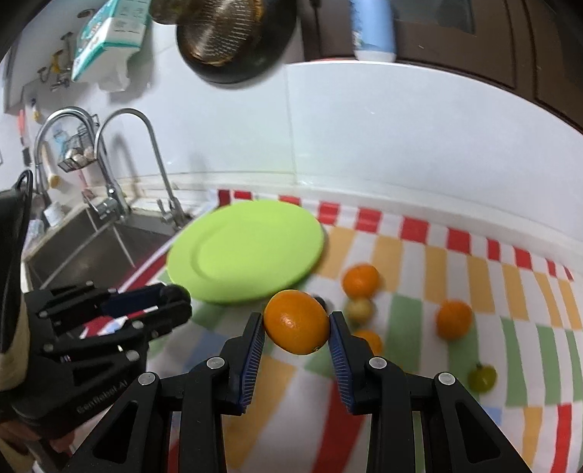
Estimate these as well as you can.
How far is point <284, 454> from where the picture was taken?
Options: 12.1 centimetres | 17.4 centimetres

12.1 centimetres

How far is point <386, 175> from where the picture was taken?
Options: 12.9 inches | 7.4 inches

12.9 inches

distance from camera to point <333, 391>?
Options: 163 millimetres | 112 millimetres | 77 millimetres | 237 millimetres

163 millimetres

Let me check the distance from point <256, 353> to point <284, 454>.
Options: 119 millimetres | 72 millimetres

119 millimetres

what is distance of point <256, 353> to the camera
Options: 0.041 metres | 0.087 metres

0.087 metres

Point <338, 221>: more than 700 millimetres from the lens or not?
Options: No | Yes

No

